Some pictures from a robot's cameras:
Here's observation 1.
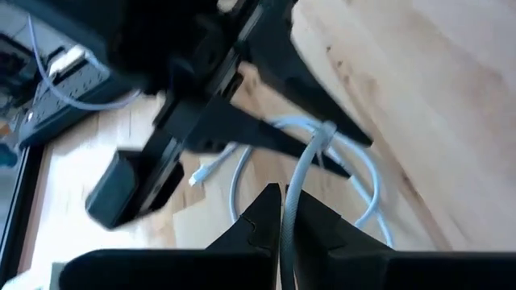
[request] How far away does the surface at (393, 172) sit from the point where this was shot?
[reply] 200 mm or so.
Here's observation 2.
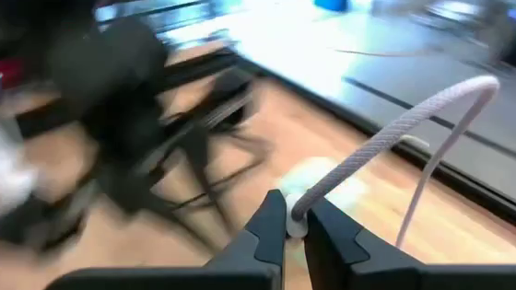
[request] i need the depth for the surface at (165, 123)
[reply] I'd say 204 mm.
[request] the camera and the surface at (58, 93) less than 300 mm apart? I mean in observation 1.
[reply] No.
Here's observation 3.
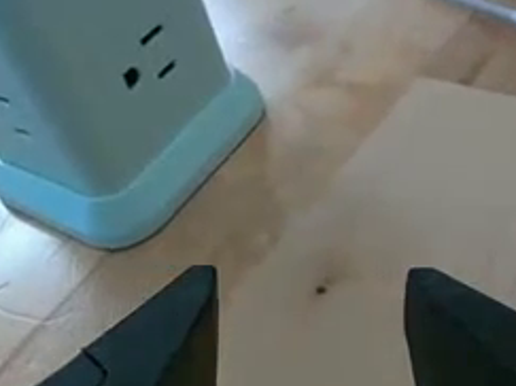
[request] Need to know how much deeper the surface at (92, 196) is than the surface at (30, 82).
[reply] by 28 mm
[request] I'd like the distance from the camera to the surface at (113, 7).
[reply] Depth: 188 mm.
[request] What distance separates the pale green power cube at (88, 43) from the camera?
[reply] 185 mm.
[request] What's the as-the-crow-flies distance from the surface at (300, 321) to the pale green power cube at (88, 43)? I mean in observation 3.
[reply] approx 93 mm
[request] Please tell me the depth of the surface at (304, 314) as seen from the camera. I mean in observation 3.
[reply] It's roughly 177 mm from the lens.
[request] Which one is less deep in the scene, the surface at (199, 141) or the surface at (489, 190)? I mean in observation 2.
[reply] Closer: the surface at (199, 141)
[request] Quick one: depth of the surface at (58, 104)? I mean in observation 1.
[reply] 416 mm.
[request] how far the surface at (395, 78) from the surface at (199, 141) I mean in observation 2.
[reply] roughly 2660 mm
